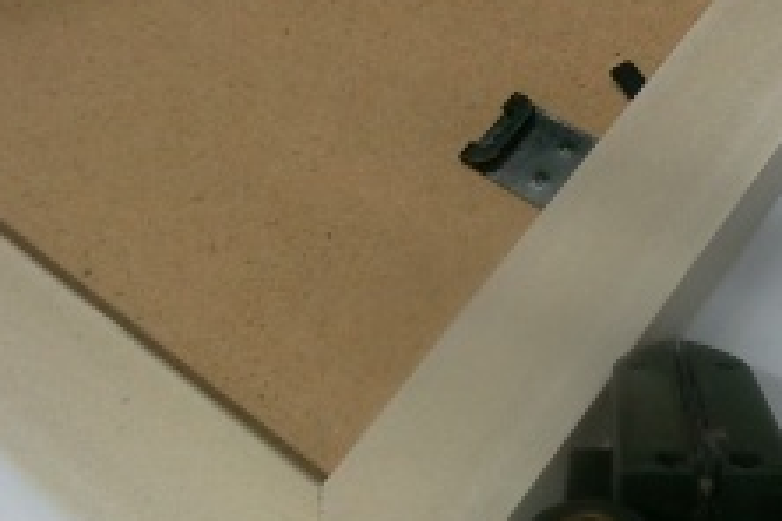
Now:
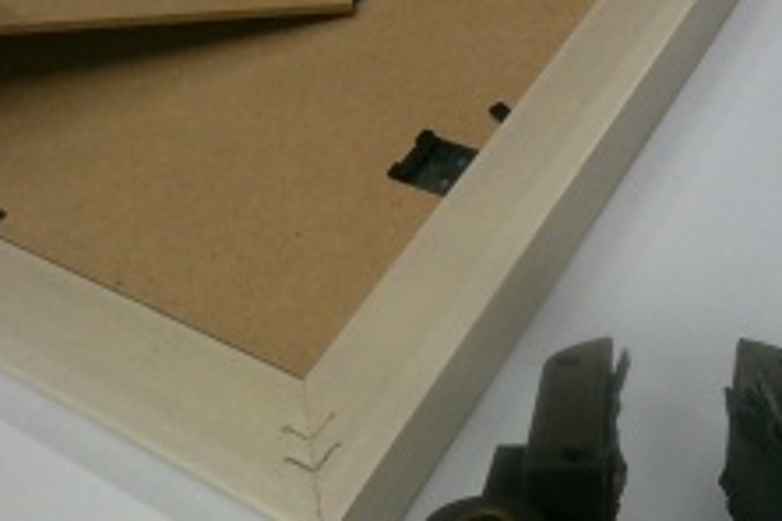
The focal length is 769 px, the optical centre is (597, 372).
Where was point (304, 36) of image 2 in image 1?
out of view
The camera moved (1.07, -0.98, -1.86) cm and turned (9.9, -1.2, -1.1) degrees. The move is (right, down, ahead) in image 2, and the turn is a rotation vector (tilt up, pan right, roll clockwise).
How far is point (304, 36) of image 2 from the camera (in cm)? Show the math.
Same point in image 1: out of view, so can't triangulate
Depth by eye ≈ 19.4 cm
